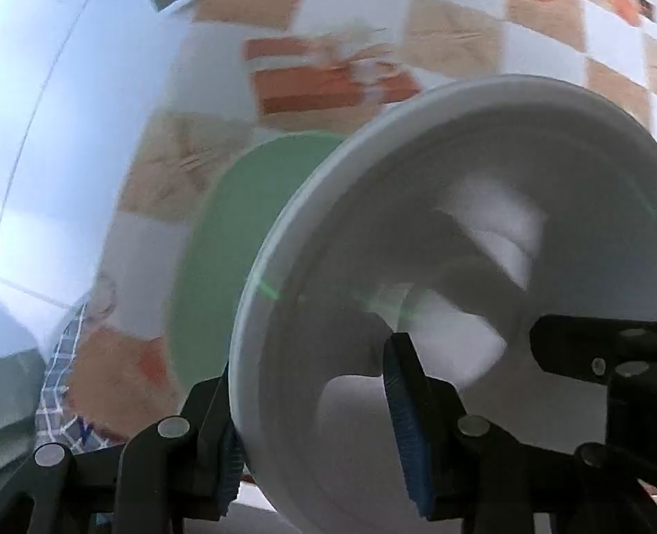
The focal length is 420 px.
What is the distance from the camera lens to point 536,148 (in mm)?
100

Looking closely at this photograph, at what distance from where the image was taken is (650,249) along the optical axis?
106 mm

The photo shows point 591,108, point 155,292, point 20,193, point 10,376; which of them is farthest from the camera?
point 20,193

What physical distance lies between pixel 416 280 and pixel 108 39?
1.089m

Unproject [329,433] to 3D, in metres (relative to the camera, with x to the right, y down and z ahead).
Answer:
(0.000, 0.050, 0.118)

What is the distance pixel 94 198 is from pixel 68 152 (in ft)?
0.482

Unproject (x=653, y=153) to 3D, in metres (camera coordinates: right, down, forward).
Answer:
(0.091, -0.030, 0.088)

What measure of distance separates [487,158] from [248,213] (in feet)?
0.362

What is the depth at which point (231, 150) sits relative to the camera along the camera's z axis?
8.46 inches

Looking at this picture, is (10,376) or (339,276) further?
(10,376)

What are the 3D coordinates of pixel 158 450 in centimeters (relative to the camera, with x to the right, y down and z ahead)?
(-3.2, 3.6, 7.0)

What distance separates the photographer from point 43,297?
78.9cm

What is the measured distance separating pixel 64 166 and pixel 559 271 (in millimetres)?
1001

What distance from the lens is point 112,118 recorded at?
830 millimetres

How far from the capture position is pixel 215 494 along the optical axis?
6.7cm

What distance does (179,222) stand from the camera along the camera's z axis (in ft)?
0.697

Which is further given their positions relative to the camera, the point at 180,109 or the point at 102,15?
the point at 102,15

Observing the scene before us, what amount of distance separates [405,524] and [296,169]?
5.80 inches

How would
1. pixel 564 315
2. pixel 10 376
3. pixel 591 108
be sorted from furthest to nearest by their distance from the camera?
1. pixel 10 376
2. pixel 564 315
3. pixel 591 108

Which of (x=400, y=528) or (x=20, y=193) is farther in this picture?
(x=20, y=193)

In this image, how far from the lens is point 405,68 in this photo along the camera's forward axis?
22.3 centimetres

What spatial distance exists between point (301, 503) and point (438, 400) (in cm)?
4.3

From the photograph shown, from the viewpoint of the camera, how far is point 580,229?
0.118m
